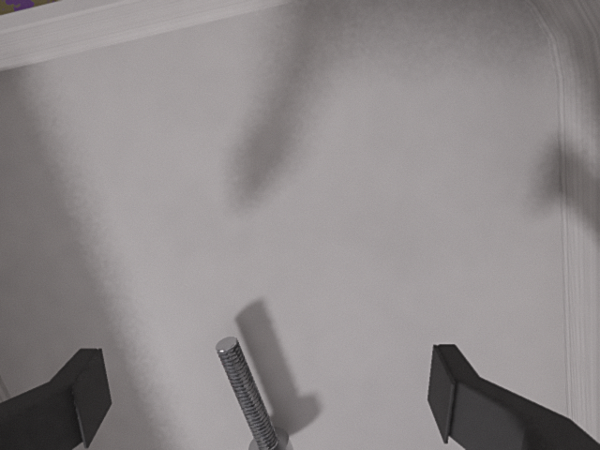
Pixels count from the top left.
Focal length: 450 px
what depth is the bolt at (250, 398) at
A rough figure will do. Tell me briefly.
=> I'd estimate 19 centimeters.
what depth is the bin at (301, 210) at
A rough figure will do. Tell me briefly.
=> I'd estimate 18 centimeters.
what depth is the point at (67, 127) at
A rough figure will do. Tell me briefly.
=> I'd estimate 17 centimeters.
what depth is the point at (393, 247) at
A rough figure will do. Tell me briefly.
=> I'd estimate 18 centimeters.
what depth is the point at (573, 288) at
A rough figure will do. Tell me briefly.
=> I'd estimate 18 centimeters.
